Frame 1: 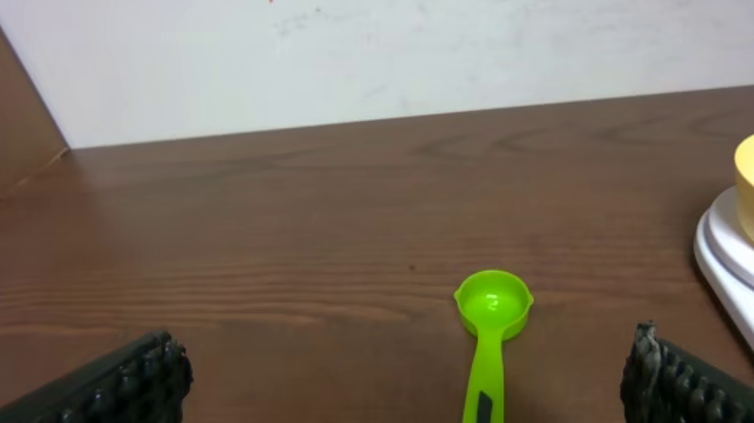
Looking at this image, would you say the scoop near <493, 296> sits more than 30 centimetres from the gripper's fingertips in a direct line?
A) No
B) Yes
A
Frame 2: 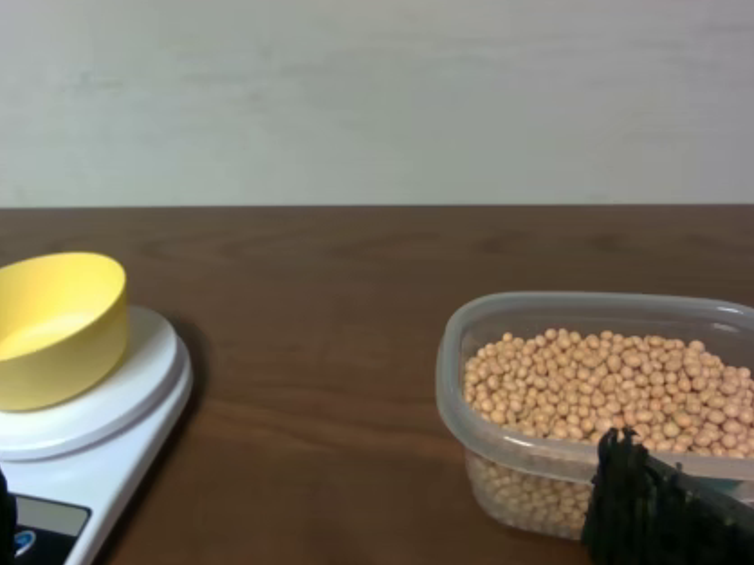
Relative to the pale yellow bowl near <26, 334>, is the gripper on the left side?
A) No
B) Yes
A
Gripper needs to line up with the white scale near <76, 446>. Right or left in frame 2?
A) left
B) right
A
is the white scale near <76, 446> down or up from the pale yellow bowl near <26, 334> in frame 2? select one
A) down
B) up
A
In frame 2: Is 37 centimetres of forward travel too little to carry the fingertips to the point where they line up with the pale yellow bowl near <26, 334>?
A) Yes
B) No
B
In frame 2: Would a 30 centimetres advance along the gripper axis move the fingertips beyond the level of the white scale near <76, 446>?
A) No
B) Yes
B
